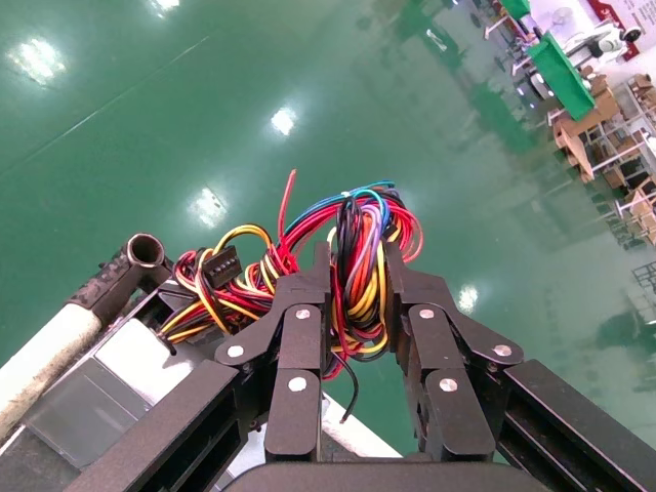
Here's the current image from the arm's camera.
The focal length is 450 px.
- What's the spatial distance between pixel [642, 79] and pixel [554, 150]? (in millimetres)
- approx 1585 millimetres
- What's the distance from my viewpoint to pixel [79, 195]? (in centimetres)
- About 122.5 centimetres from the camera.
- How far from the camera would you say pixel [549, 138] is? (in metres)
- 4.774 metres, roughly.
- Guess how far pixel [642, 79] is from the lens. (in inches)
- 200.5 inches from the camera.
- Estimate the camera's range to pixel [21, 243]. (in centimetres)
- It's roughly 107.9 centimetres from the lens.
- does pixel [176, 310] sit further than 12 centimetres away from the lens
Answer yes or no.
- yes
